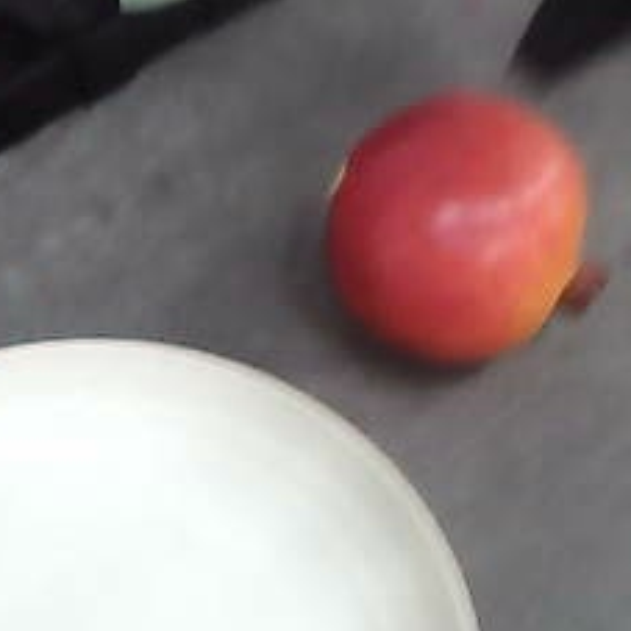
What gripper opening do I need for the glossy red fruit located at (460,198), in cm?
8.4cm
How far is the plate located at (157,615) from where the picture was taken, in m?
0.357m
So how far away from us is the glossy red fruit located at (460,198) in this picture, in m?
0.370m
